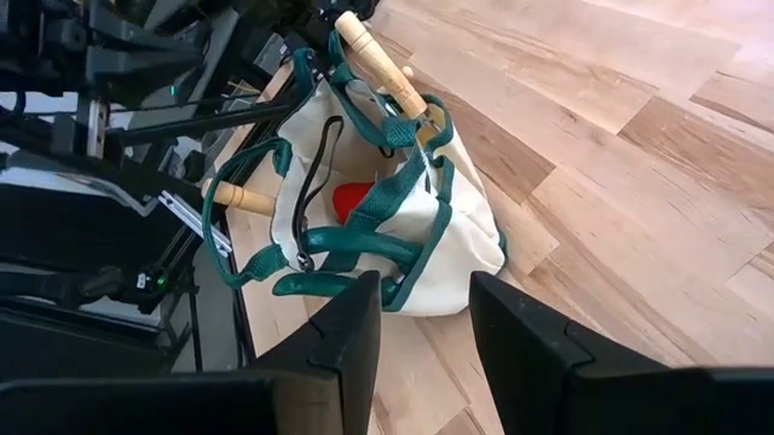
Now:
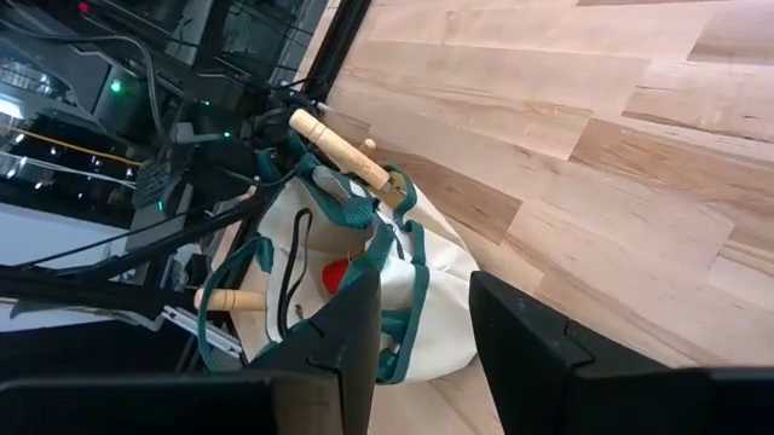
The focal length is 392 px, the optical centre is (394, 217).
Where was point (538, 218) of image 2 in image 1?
[568, 186]
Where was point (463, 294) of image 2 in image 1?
[477, 242]
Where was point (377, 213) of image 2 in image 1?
[416, 138]
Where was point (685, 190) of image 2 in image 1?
[734, 191]
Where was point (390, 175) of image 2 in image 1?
[427, 107]
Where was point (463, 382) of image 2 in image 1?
[447, 326]
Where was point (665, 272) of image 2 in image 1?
[686, 268]
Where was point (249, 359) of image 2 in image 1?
[239, 263]
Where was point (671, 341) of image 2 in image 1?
[671, 334]
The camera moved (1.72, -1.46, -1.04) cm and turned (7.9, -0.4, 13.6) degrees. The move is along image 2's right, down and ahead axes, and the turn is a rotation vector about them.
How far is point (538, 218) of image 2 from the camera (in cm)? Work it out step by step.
Same point in image 1: (568, 186)
Lens distortion: small
Corrected for the turn = (568, 186) rotated by (-7.9, 0.4, -13.6) degrees = (564, 199)
Parallax in x = 564 - 538 = 26 px
Pixels from centre = 564 - 394 = 170 px
Depth = (focal length * move right - pixels from centre * move ahead) / parallax = (392 * 1.72 - 170 * (-1.04)) / 26 = (674.24 - (-176.8)) / 26 = 851.04 / 26 = 32.7 cm
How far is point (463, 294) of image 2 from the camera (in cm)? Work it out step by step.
Same point in image 1: (477, 242)
Lens distortion: small
Corrected for the turn = (477, 242) rotated by (-7.9, 0.4, -13.6) degrees = (491, 276)
Parallax in x = 491 - 463 = 28 px
Pixels from centre = 491 - 394 = 97 px
Depth = (focal length * move right - pixels from centre * move ahead) / parallax = (392 * 1.72 - 97 * (-1.04)) / 28 = (674.24 - (-100.88)) / 28 = 775.12 / 28 = 27.7 cm
